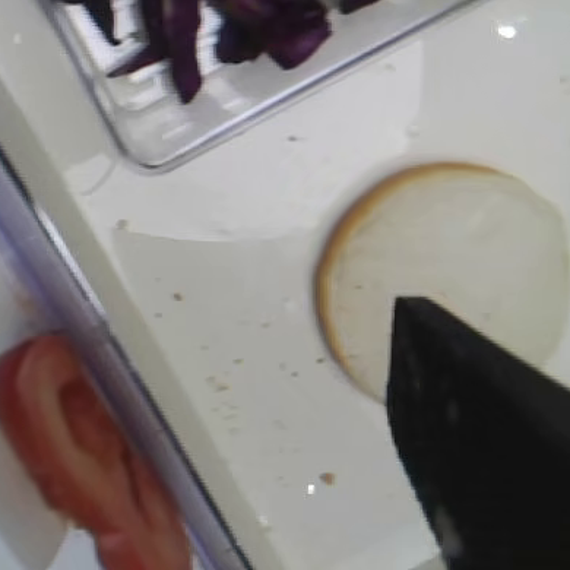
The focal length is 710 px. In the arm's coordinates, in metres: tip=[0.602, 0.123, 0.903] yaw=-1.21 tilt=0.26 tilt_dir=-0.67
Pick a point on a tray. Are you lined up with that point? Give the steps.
Tray: pixel (161, 132)
Where the gripper would land: (107, 188)
Gap right in the image ≈ 0.017 m
Gap up in the image ≈ 0.018 m
Image right, in the arm's axes = (cos(yaw), sin(yaw)) = (cos(-1.21), sin(-1.21)) = (0.353, -0.936)
Image up, in the arm's axes = (-sin(yaw), cos(yaw)) = (0.936, 0.353)
Move = gap right · image right + gap up · image up = 0.017 · (0.353, -0.936) + 0.018 · (0.936, 0.353) = (0.023, -0.010) m
Target = tip + move = (0.602, 0.123) + (0.023, -0.010) = (0.625, 0.113) m
Distance to move = √(0.023² + (-0.010)²) = 0.025 m
Lined up (within 0.02 m)? 0.025 ≥ 0.02, so no
